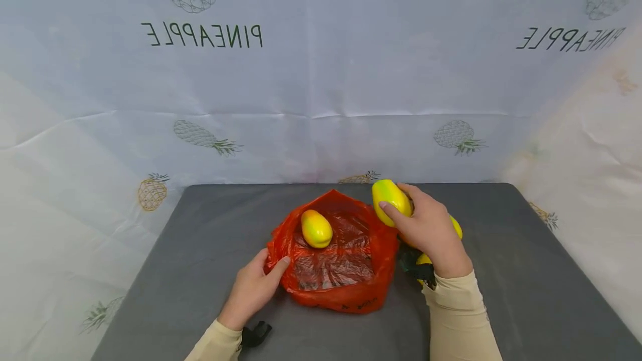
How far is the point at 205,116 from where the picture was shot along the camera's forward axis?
49.9 cm

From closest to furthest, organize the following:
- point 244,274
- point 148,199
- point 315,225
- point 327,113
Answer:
point 244,274 < point 327,113 < point 315,225 < point 148,199

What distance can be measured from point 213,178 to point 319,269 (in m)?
0.43

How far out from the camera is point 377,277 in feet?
1.42

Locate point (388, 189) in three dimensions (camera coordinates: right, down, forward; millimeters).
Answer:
(132, 21, 452)

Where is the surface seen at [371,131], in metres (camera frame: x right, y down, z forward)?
(0.120, -0.130, 0.553)

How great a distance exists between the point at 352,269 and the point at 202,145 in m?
0.49

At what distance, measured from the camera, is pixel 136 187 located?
62.4 centimetres

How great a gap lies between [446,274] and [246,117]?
0.49m

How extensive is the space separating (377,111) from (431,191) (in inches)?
12.64

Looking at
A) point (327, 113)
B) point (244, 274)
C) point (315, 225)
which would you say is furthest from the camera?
point (315, 225)

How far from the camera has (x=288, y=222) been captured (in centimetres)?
50.1

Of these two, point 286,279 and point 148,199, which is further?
point 148,199

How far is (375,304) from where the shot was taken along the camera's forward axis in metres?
0.45

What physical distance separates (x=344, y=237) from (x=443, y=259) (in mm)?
276

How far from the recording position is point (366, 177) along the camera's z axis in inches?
27.26

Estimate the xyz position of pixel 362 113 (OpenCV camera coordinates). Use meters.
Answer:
(0.090, -0.162, 0.501)

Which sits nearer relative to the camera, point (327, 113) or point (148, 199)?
point (327, 113)

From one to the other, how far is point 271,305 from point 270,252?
12.3 cm

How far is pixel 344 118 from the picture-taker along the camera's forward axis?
51.3 centimetres

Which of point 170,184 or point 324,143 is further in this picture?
point 170,184

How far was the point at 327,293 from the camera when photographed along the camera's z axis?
419 millimetres

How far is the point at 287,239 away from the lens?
20.48 inches
